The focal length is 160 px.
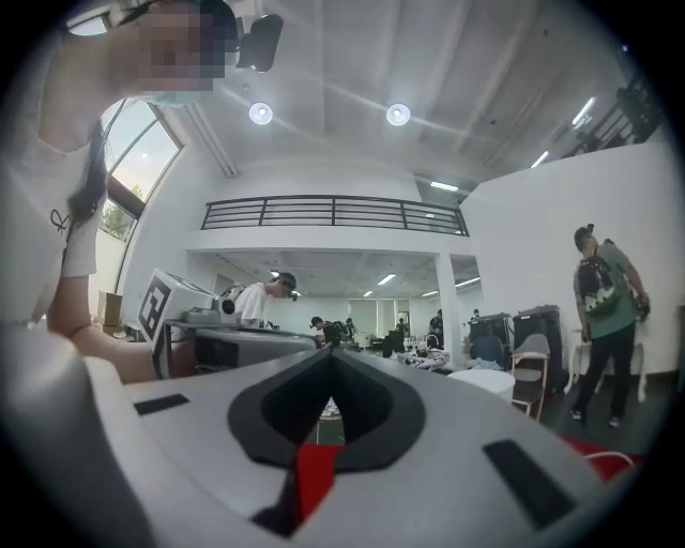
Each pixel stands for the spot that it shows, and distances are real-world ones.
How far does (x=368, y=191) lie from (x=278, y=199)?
1932mm

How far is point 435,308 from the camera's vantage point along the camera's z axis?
15.288 ft

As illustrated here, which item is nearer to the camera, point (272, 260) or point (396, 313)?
point (272, 260)

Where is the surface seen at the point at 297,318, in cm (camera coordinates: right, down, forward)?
(-144.7, 153.0, 519.9)

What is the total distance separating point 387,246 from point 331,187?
1787 millimetres

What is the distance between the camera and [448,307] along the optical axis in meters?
2.449

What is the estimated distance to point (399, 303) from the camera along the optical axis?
4931 millimetres

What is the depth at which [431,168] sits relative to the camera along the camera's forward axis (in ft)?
11.239

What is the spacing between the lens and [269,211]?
305.7 cm

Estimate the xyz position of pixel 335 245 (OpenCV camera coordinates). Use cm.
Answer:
(-8.3, -46.4, 274.3)

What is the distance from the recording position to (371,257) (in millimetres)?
3441

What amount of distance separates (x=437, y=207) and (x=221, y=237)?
4.647 metres

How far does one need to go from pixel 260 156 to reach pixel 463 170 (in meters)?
5.509

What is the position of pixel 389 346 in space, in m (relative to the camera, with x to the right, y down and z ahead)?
(1.150, 1.740, 3.545)

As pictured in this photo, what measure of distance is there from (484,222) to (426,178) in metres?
1.898

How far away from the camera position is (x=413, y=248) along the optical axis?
8.992ft

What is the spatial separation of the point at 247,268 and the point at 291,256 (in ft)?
5.203

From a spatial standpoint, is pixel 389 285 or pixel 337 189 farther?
pixel 389 285

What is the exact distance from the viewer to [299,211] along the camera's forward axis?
3.076 metres

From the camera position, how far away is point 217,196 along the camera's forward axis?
317.4 cm

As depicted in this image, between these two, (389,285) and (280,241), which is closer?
(280,241)
